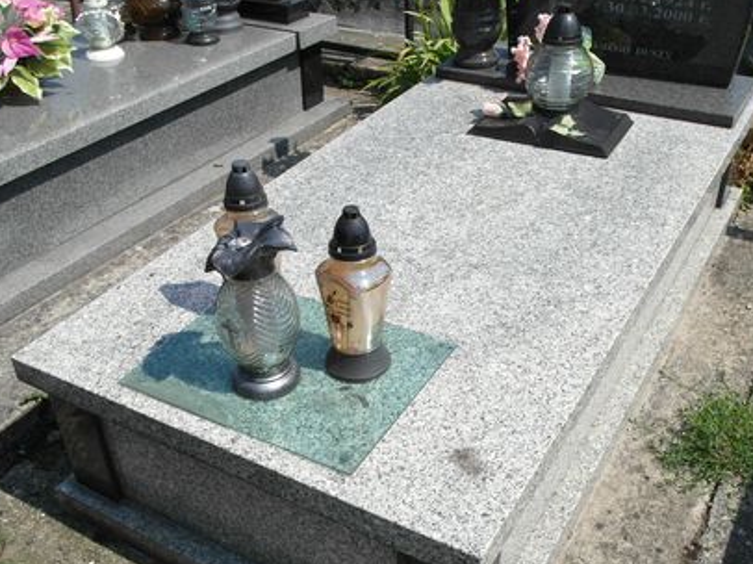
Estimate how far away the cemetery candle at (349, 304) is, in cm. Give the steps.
Endpoints: (353, 204), (353, 382)
True size ~ 31.0 cm
Apparent size = 382 - 204 = 178 px
Focal length ~ 820 px
Depth = focal length * true size / apparent size = 820 * 31.0 / 178 = 142.8 cm
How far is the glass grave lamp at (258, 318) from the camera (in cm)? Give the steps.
Endpoints: (241, 222), (277, 398)
True size ~ 30.5 cm
Apparent size = sqrt((277 - 241)**2 + (398 - 222)**2) = 180 px
Depth = focal length * true size / apparent size = 820 * 30.5 / 180 = 138.9 cm
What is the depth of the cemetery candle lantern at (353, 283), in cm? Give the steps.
Endpoints: (353, 204), (353, 383)
True size ~ 31.1 cm
Apparent size = 383 - 204 = 179 px
Depth = focal length * true size / apparent size = 820 * 31.1 / 179 = 142.5 cm
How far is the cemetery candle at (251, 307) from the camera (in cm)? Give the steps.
Endpoints: (243, 221), (278, 397)
True size ~ 30.3 cm
Apparent size = sqrt((278 - 243)**2 + (397 - 221)**2) = 179 px
Depth = focal length * true size / apparent size = 820 * 30.3 / 179 = 138.8 cm
